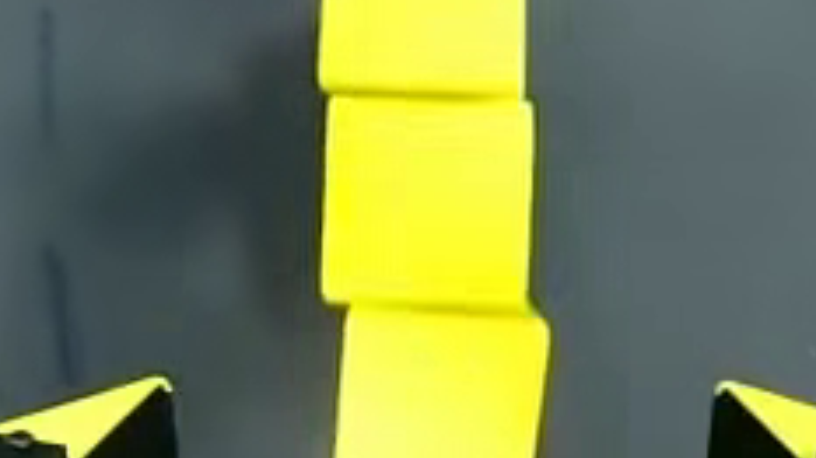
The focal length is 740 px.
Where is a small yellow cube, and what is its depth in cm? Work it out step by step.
Pixel: (425, 187)
Opposite edges: (323, 199), (529, 206)
Size in the image = √((529 - 323)² + (206 - 199)²) = 206 px
Physical size ≈ 3.1 cm
Distance = focal length · physical size / size in the image = 740 · 3.1 / 206 = 11.1 cm
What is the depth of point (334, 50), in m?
0.107
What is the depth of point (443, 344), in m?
0.106
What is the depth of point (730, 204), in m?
0.199
